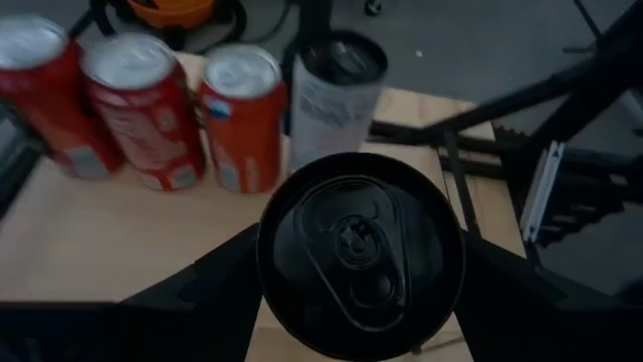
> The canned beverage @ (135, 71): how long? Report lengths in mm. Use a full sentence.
The length of the canned beverage @ (135, 71) is about 127 mm.
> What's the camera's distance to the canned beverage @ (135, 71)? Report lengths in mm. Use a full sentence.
The camera sees the canned beverage @ (135, 71) at a depth of 213 mm.
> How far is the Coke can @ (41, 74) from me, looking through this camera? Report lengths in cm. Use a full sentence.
Relative to the camera, the Coke can @ (41, 74) sits at a depth of 21.1 cm.
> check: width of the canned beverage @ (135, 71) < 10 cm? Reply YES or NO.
YES
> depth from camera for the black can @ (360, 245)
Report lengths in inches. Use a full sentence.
The black can @ (360, 245) lies at roughly 3.5 in from the camera.
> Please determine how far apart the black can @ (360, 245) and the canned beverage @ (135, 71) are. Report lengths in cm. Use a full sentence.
As the crow flies, the black can @ (360, 245) to the canned beverage @ (135, 71) is 20.4 cm.
